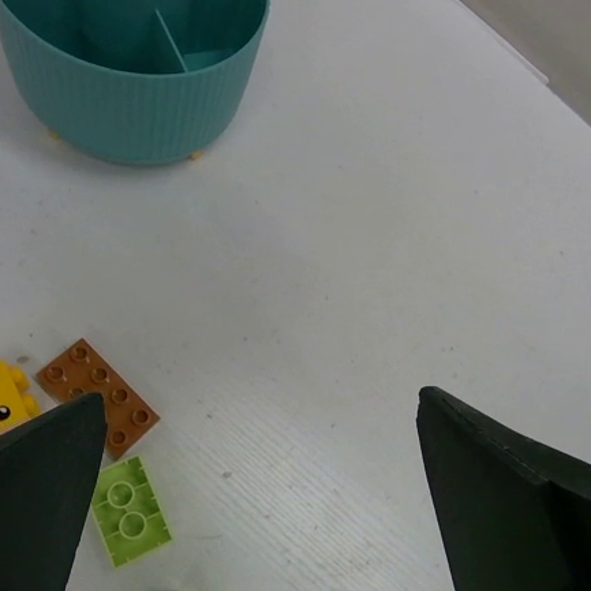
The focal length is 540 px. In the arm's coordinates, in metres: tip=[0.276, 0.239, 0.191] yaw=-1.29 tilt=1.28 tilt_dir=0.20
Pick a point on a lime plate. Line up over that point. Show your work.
Lime plate: pixel (130, 512)
Spot straight below the gripper: (188, 478)
Offset right in the image ≈ -0.030 m
Offset up in the image ≈ -0.021 m
Image right, in the arm's axes = (cos(yaw), sin(yaw)) = (cos(-1.29), sin(-1.29)) = (0.277, -0.961)
Image up, in the arm's axes = (-sin(yaw), cos(yaw)) = (0.961, 0.277)
Move = offset right × image right + offset up × image up = -0.030 × (0.277, -0.961) + (-0.021) × (0.961, 0.277) = (-0.028, 0.023) m
New position = tip + move = (0.276, 0.239) + (-0.028, 0.023) = (0.248, 0.262) m
Length of the move = √((-0.028)² + 0.023²) = 0.036 m
Lined up already (within 0.02 m)? 0.036 ≥ 0.02, so no
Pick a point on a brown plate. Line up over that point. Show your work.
Brown plate: pixel (124, 416)
Spot straight below the gripper: (188, 478)
Offset right in the image ≈ -0.037 m
Offset up in the image ≈ 0.029 m
Image right, in the arm's axes = (cos(yaw), sin(yaw)) = (cos(-1.29), sin(-1.29)) = (0.277, -0.961)
Image up, in the arm's axes = (-sin(yaw), cos(yaw)) = (0.961, 0.277)
Move = offset right × image right + offset up × image up = -0.037 × (0.277, -0.961) + 0.029 × (0.961, 0.277) = (0.018, 0.044) m
New position = tip + move = (0.276, 0.239) + (0.018, 0.044) = (0.294, 0.283) m
Length of the move = √(0.018² + 0.044²) = 0.048 m
Lined up already (within 0.02 m)? 0.048 ≥ 0.02, so no
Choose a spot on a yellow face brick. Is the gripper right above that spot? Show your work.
Yellow face brick: pixel (0, 389)
Spot straight below the gripper: (188, 478)
Offset right in the image ≈ -0.096 m
Offset up in the image ≈ 0.034 m
Image right, in the arm's axes = (cos(yaw), sin(yaw)) = (cos(-1.29), sin(-1.29)) = (0.277, -0.961)
Image up, in the arm's axes = (-sin(yaw), cos(yaw)) = (0.961, 0.277)
Move = offset right × image right + offset up × image up = -0.096 × (0.277, -0.961) + 0.034 × (0.961, 0.277) = (0.006, 0.102) m
New position = tip + move = (0.276, 0.239) + (0.006, 0.102) = (0.282, 0.341) m
Length of the move = √(0.006² + 0.102²) = 0.102 m
Lined up (within 0.02 m)? 0.102 ≥ 0.02, so no
